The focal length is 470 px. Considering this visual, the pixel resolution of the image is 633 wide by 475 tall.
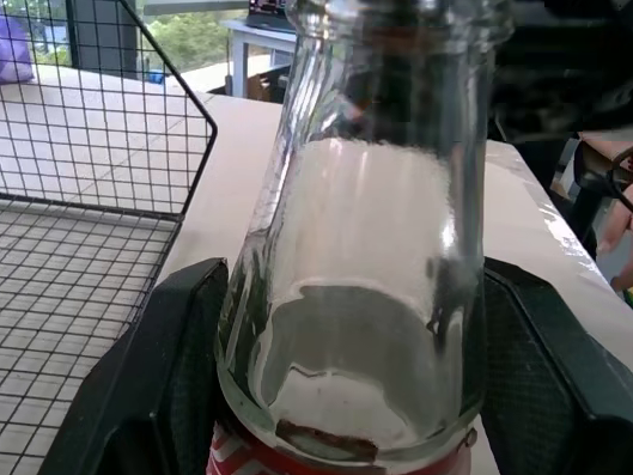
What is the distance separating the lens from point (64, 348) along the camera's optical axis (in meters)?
0.210

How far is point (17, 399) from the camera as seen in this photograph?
184mm

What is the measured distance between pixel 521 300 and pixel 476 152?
0.080 feet

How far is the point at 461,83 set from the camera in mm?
71

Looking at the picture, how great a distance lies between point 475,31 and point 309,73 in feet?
0.082

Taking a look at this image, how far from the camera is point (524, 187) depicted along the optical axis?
18.09 inches

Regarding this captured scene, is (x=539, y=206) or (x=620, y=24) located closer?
(x=620, y=24)

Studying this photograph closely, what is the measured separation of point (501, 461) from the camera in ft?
0.248

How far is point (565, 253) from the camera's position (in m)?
0.366

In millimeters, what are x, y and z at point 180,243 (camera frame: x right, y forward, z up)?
(-87, 297, -4)

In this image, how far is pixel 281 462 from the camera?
0.068 meters

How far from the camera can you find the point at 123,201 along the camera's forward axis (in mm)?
334

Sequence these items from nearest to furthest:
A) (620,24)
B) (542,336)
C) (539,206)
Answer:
1. (542,336)
2. (620,24)
3. (539,206)

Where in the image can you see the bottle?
(354,249)

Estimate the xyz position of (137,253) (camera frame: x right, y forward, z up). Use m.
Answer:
(-0.110, 0.283, -0.009)

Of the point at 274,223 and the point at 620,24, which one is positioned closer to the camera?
the point at 274,223

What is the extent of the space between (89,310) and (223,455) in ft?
0.622
